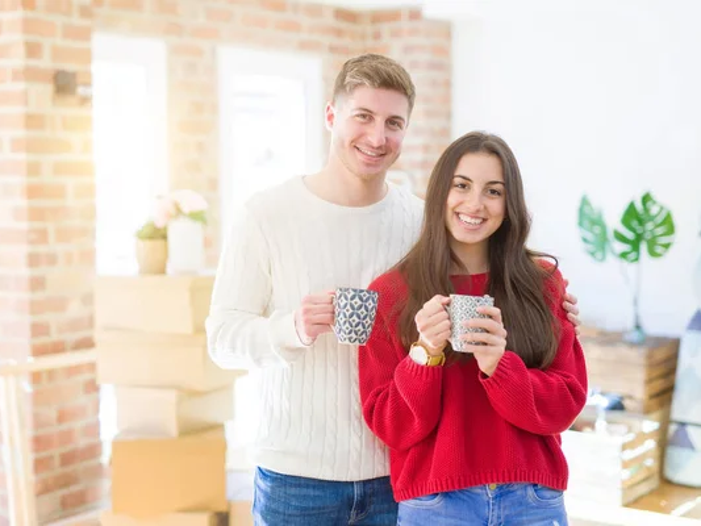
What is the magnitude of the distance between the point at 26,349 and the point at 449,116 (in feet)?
8.61

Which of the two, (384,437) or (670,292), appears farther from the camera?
(670,292)

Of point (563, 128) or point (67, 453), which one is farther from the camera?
point (563, 128)

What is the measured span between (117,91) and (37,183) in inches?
33.4

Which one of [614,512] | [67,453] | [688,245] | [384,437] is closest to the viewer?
[384,437]

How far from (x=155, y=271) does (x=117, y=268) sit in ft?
4.60

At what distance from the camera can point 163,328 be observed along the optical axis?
2757mm

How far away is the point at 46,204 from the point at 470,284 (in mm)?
2283

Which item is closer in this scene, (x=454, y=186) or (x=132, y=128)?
(x=454, y=186)

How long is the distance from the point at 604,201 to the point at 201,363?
2660 millimetres

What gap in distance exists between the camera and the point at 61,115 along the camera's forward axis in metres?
3.57

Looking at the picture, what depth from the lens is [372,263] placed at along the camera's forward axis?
1.73m

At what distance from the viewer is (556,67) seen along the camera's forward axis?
15.9ft

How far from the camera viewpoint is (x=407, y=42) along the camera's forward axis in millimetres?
5004

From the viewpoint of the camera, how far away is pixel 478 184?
1.62 metres

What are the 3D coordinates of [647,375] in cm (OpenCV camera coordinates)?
(125, 47, 413)

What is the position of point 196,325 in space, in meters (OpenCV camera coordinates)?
(-0.43, 0.18, 2.74)

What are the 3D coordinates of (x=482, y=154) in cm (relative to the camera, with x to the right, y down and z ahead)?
(22, -18, 163)

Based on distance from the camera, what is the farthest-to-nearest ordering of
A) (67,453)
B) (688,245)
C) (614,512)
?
1. (688,245)
2. (67,453)
3. (614,512)

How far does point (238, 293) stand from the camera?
1696 mm

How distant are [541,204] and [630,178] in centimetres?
47

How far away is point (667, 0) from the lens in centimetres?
449

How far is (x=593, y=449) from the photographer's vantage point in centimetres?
392
